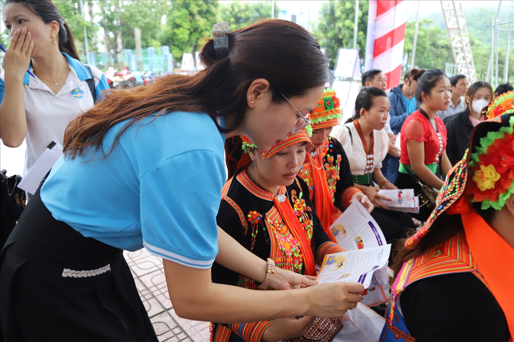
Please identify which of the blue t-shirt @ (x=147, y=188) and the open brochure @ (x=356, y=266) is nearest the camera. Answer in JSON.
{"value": "blue t-shirt"}
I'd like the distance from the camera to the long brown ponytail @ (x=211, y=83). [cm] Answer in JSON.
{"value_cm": 104.4}
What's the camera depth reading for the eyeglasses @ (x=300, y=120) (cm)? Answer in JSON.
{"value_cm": 110.4}
